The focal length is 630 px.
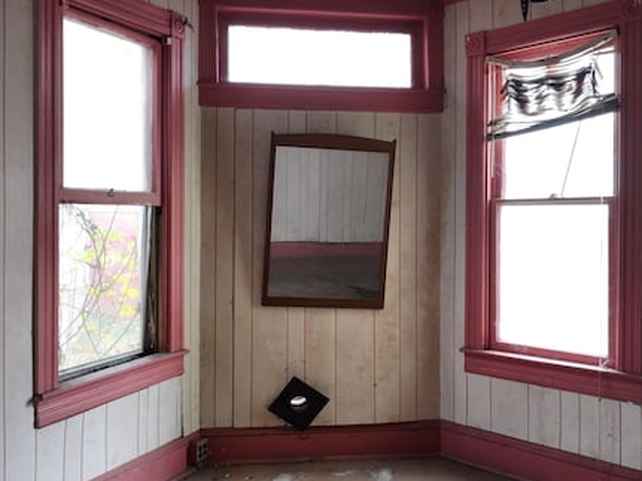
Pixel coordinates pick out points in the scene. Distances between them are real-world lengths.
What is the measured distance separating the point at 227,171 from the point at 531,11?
1.79 m

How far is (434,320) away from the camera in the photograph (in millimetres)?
3616

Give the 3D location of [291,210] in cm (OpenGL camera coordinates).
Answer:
(-16, 16, -343)

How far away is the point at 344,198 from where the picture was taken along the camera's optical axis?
11.3ft

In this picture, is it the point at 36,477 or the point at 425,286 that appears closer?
the point at 36,477

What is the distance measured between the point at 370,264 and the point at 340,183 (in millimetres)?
474

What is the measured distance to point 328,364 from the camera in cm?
352

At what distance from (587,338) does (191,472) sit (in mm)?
2121

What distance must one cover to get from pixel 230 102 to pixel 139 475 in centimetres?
194

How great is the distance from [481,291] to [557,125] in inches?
36.8

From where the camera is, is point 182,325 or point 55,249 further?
point 182,325

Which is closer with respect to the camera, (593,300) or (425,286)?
(593,300)

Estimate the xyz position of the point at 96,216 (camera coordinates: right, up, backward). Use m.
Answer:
(-1.00, 0.11, -2.81)

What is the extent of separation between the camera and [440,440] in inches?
142

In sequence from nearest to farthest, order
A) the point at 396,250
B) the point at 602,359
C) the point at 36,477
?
the point at 36,477, the point at 602,359, the point at 396,250

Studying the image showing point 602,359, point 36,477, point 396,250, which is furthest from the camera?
point 396,250

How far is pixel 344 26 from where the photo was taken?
3.51 meters

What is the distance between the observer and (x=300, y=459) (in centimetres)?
351

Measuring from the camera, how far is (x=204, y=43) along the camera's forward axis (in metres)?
3.38

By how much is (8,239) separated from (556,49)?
8.68ft

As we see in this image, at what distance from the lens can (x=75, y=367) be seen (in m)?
2.74

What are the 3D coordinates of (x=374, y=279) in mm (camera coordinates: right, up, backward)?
(297, -213, -3515)

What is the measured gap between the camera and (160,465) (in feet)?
10.4
